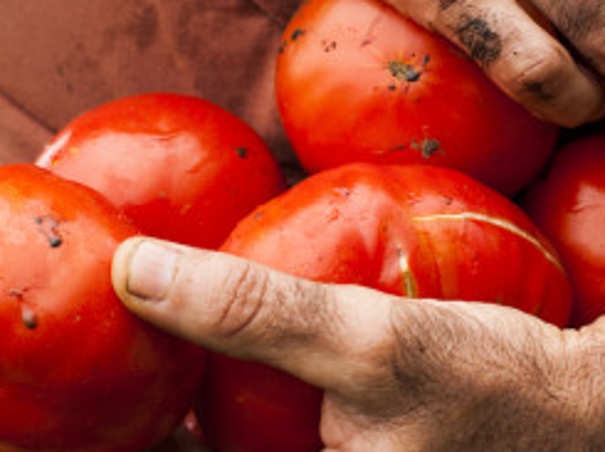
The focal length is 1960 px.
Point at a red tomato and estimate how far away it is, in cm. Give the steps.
Location: (383, 258)
Opposite edges: (196, 406), (497, 193)
Size in the image = sqrt((497 - 196)^2 + (406 - 193)^2) = 369 px
Real size ≈ 9.0 cm
Depth = focal length * real size / size in the image = 1960 * 9.0 / 369 = 47.8 cm
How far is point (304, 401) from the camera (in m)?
0.48
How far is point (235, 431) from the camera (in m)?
0.49
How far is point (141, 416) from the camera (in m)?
0.47
